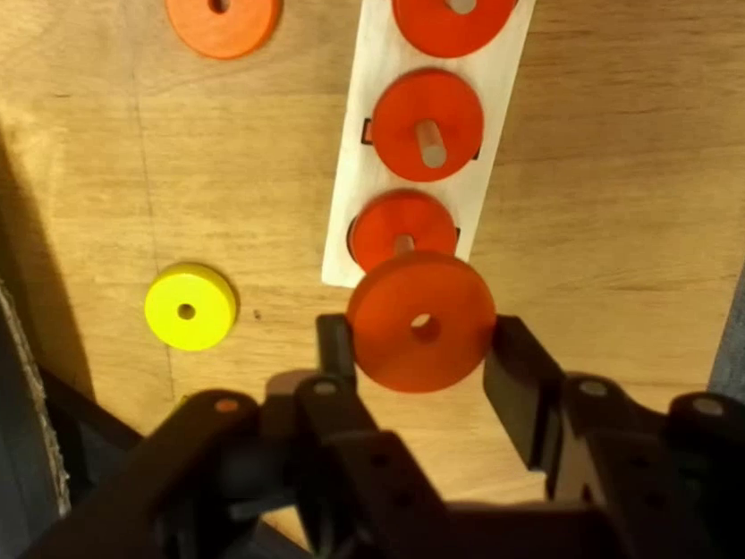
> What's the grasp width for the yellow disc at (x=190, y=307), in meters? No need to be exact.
~0.04 m
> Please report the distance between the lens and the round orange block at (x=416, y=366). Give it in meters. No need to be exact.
~0.17 m
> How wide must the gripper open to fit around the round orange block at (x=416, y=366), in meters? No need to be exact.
~0.04 m
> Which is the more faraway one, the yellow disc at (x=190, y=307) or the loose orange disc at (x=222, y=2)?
The yellow disc
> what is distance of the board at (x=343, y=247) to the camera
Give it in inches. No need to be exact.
~10 in
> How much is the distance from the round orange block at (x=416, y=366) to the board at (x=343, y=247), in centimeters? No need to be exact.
~10 cm
